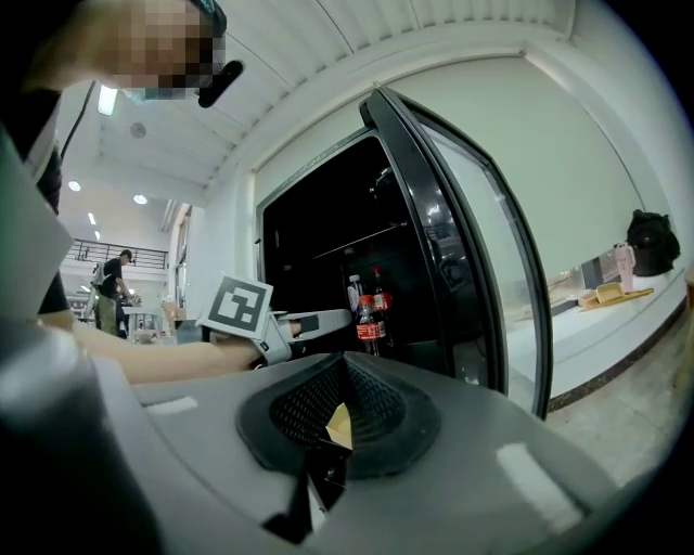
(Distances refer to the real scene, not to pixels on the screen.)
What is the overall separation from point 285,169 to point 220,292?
6.057 feet

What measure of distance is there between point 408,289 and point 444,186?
0.387 m

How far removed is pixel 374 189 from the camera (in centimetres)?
30.0

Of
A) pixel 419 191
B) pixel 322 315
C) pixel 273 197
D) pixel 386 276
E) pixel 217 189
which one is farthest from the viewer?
pixel 217 189

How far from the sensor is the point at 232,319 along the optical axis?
0.453ft

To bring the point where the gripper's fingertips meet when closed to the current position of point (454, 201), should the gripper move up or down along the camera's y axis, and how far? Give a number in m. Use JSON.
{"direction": "up", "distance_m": 0.119}

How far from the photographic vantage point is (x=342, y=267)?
0.573 meters

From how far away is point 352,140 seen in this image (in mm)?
264

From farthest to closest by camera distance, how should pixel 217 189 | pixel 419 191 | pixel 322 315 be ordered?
pixel 217 189, pixel 322 315, pixel 419 191

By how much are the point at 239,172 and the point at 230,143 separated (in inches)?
19.97

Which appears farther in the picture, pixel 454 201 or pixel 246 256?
pixel 246 256

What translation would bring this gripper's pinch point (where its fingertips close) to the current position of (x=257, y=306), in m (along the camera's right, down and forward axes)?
(-0.085, -0.017, 0.051)

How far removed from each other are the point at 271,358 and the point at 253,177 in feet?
8.076

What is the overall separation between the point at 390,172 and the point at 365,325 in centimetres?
30.8

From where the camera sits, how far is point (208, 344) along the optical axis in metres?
0.133

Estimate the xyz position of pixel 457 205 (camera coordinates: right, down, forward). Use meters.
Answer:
(0.102, -0.061, 0.127)

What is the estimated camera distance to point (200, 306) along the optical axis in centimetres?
194.8

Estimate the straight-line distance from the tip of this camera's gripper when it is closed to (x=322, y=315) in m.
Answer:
0.111

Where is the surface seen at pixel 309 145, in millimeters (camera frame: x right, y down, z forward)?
(-359, -1276, 1396)

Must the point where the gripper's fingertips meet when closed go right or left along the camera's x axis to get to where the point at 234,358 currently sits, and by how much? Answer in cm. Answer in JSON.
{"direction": "left", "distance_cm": 10.8}

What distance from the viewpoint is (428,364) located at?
1.400ft

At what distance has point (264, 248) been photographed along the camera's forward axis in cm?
36.7

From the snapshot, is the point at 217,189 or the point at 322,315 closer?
the point at 322,315

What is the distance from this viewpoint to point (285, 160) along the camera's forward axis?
155.1cm

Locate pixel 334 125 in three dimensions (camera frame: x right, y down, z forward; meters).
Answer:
(-0.104, -1.429, 1.276)

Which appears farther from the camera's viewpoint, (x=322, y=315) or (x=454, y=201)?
(x=322, y=315)

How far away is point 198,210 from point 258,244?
11.618ft
